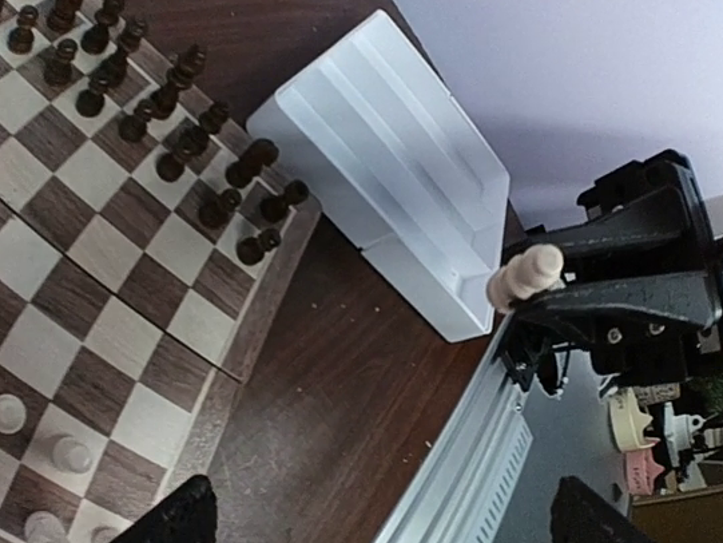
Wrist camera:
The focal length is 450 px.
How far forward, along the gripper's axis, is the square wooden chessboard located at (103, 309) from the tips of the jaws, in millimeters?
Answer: About 91 mm.
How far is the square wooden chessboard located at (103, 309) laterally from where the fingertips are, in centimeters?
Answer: Left by 12.9 cm.
